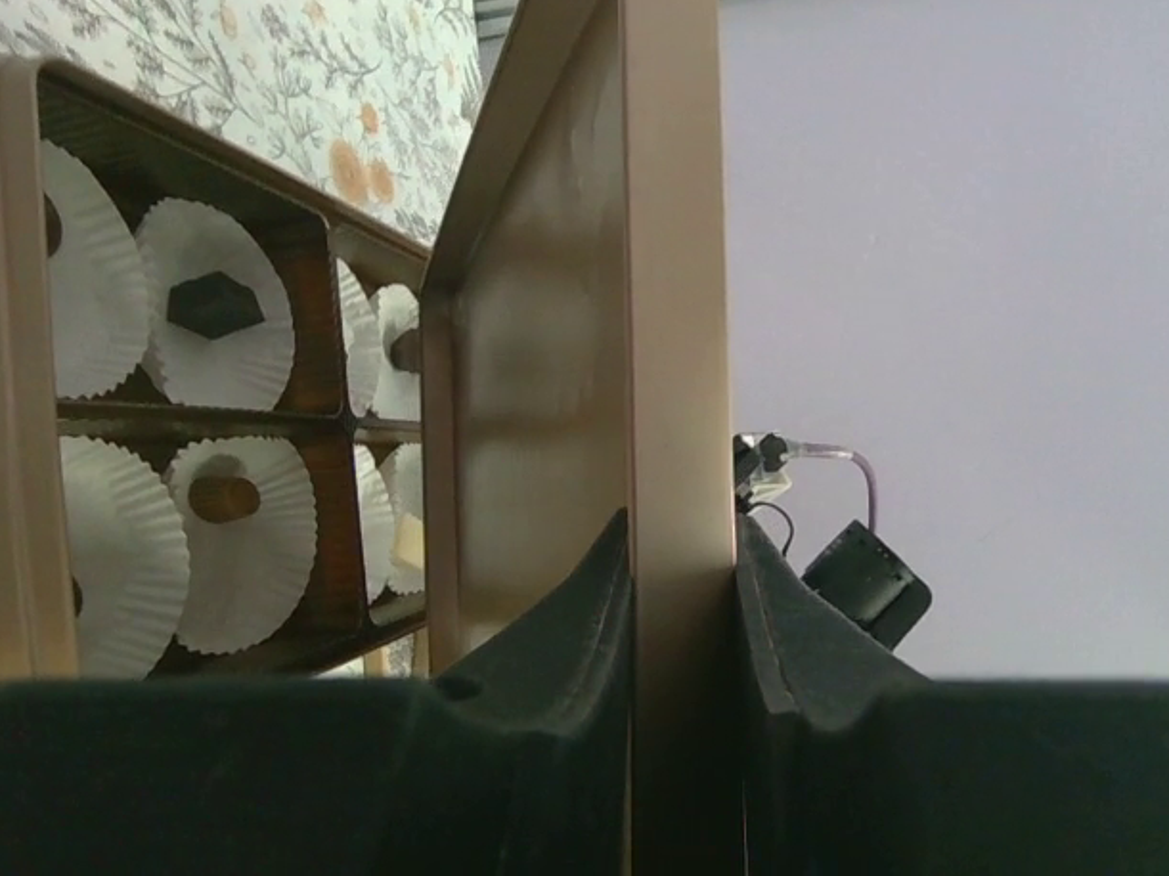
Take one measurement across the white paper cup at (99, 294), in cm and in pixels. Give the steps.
Physical size ≈ 7.4 cm
Edges: (92, 175), (106, 391)
Size in pixels = √((106 − 92)² + (391 − 175)²) = 216 px
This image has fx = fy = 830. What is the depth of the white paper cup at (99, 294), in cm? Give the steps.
Depth = focal length × physical size / size in pixels = 830 × 7.4 / 216 = 28.4 cm
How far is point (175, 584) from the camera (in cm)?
28.6
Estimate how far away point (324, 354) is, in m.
0.376
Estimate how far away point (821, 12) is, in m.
0.753
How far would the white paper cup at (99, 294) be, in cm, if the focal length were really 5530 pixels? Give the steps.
Depth = focal length × physical size / size in pixels = 5530 × 7.4 / 216 = 189.5 cm
